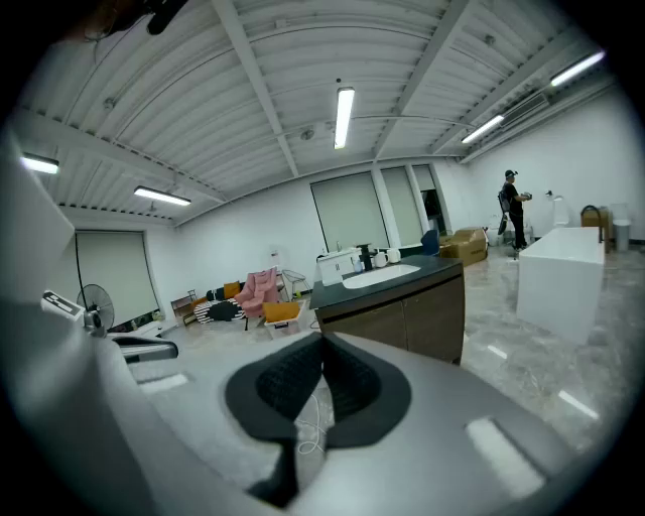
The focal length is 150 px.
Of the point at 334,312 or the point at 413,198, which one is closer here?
the point at 334,312

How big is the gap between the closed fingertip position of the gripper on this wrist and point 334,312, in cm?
54.5

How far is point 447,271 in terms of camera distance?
62.6cm

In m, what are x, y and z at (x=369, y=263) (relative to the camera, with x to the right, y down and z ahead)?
(0.312, 0.035, 1.026)

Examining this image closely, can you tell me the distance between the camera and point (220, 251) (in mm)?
3495

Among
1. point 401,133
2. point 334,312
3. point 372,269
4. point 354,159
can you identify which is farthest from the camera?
point 354,159

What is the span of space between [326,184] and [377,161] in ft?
4.885

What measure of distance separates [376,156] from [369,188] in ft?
2.656

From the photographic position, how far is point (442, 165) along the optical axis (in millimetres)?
3335

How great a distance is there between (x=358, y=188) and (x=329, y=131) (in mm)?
1656

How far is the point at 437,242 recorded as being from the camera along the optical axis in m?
2.272

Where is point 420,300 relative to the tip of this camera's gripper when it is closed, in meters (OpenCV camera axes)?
(0.463, 0.148, 0.530)

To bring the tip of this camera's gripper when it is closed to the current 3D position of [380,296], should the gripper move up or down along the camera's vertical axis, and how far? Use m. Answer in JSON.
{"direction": "down", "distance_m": 0.112}

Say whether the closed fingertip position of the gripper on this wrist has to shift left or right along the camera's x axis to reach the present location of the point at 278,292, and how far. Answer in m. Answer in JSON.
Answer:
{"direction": "left", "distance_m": 0.866}

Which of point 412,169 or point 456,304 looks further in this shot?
point 412,169

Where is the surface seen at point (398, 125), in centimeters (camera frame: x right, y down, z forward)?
(130.9, -234.9, 200.9)

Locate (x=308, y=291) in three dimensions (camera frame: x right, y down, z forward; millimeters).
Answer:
(-370, 802, 3593)

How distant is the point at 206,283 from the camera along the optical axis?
352.4 cm

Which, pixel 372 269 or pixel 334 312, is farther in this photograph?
pixel 372 269

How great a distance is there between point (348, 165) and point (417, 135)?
5.963ft

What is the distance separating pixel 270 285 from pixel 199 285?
285.9 centimetres

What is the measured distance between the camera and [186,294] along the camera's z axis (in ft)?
11.533

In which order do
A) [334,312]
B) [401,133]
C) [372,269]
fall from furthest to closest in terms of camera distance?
[401,133] → [372,269] → [334,312]

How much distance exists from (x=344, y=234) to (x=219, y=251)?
3243mm

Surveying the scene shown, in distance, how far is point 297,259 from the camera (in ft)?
11.604

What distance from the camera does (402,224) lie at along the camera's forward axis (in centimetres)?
358.5

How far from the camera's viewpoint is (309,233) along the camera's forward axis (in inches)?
138.77
